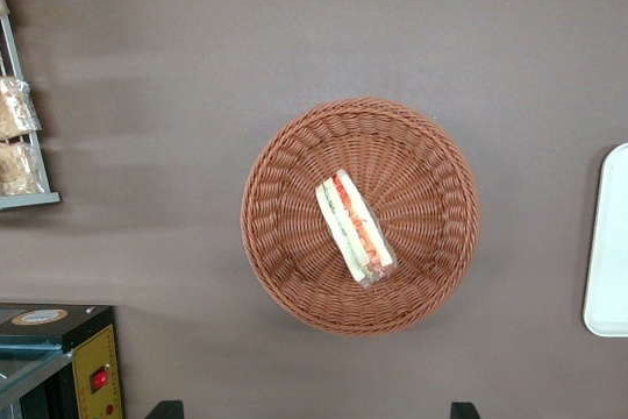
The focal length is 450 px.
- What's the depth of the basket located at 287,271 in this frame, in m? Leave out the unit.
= 0.604
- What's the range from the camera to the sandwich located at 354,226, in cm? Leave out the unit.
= 51.8
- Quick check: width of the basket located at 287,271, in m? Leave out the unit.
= 0.290
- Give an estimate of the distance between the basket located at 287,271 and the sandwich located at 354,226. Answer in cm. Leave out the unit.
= 13.4
